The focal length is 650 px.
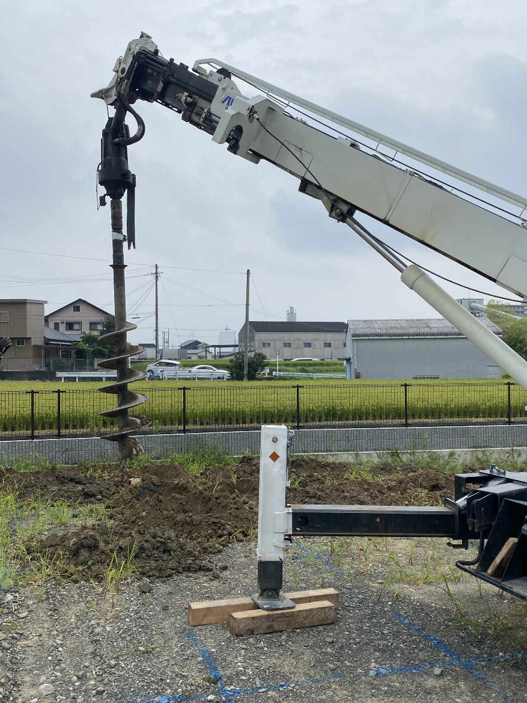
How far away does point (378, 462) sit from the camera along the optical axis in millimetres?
12739

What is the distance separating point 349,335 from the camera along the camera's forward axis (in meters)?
45.2

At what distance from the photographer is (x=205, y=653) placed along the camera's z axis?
4.67 meters

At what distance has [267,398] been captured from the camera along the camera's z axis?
16001 mm

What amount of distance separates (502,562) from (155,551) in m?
3.56

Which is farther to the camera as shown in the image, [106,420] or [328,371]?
[328,371]

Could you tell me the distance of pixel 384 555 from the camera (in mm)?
7096

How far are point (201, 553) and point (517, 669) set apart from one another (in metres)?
3.36

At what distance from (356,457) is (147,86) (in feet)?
26.5

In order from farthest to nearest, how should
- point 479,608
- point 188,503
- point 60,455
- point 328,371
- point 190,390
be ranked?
point 328,371 > point 190,390 > point 60,455 > point 188,503 > point 479,608

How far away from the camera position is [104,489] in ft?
31.7

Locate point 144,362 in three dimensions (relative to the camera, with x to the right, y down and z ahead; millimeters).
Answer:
(-11463, 1048, 62809)

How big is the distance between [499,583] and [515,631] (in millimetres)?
1076

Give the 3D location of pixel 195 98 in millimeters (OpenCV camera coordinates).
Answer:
(-710, -2646, 6816)

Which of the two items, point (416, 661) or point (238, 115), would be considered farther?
point (238, 115)

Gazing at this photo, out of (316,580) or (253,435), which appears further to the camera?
(253,435)

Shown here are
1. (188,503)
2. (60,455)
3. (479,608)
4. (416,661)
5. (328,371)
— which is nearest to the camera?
(416,661)

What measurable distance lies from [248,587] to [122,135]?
21.5 ft

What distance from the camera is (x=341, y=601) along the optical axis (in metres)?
5.76

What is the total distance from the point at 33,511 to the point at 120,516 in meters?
1.61

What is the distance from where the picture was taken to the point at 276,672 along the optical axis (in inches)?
174

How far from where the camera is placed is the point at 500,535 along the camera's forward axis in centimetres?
455

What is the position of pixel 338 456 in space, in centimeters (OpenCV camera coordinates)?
(149, 208, 1289)
